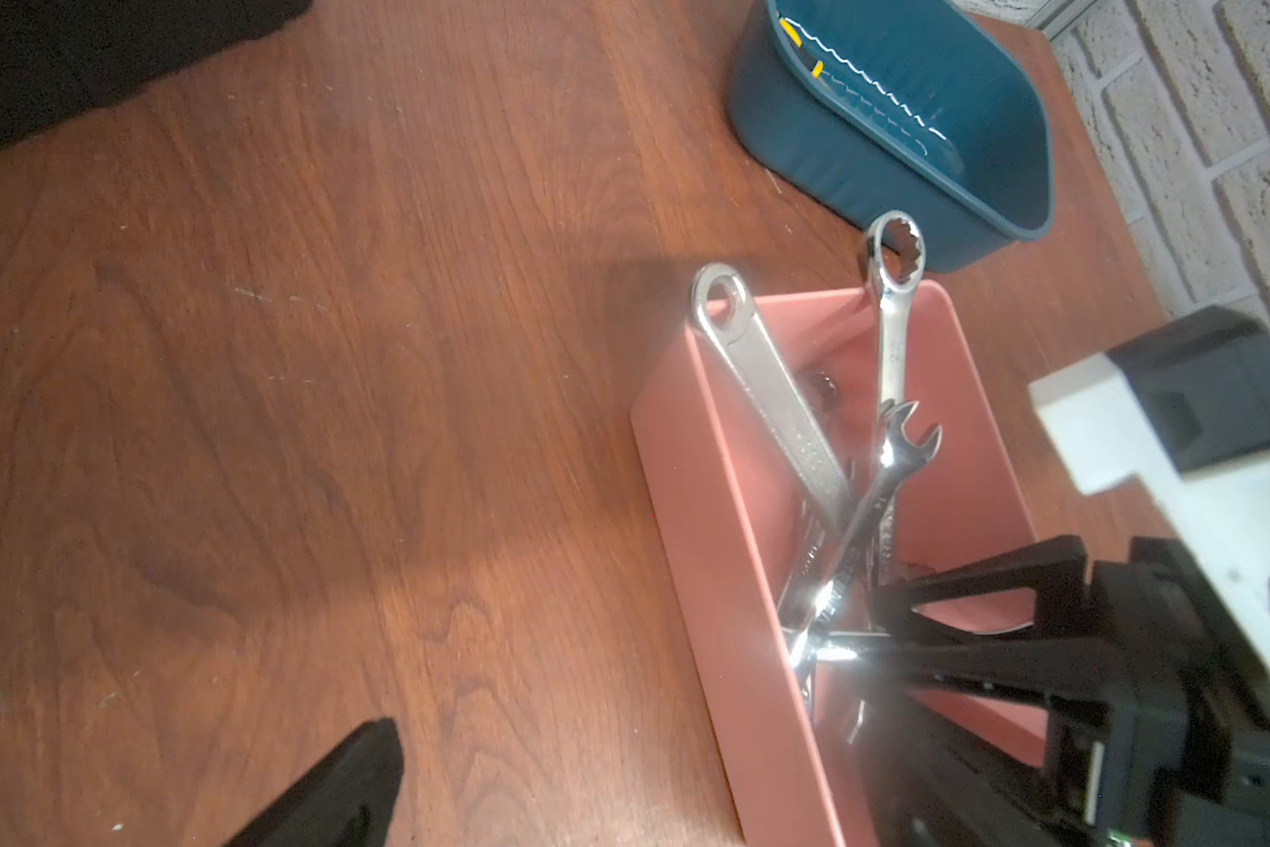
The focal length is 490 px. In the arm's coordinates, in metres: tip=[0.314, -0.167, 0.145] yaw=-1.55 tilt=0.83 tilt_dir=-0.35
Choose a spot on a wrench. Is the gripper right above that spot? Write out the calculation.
Wrench: pixel (736, 334)
Spot straight below the gripper: (525, 653)
Error right in the image ≈ 0.057 m
Error up in the image ≈ 0.112 m
Image right, in the arm's axes = (cos(yaw), sin(yaw)) = (cos(-1.55), sin(-1.55)) = (0.021, -1.000)
Image up, in the arm's axes = (-sin(yaw), cos(yaw)) = (1.000, 0.021)
Move = error right * image right + error up * image up = 0.057 * (0.021, -1.000) + 0.112 * (1.000, 0.021) = (0.113, -0.055) m
New position = tip + move = (0.314, -0.167) + (0.113, -0.055) = (0.427, -0.222) m
Distance to move = sqrt(0.113^2 + (-0.055)^2) = 0.126 m
Lined up (within 0.02 m)? 0.126 >= 0.02, so no
